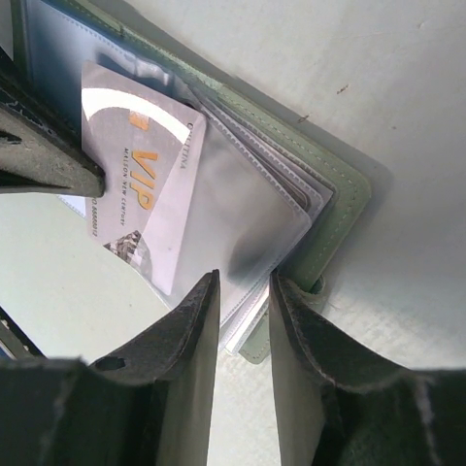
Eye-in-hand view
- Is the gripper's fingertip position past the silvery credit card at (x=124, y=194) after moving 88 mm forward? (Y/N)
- Y
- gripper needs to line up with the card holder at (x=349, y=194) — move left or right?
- right
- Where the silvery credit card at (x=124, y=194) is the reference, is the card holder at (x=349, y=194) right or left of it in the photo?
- right
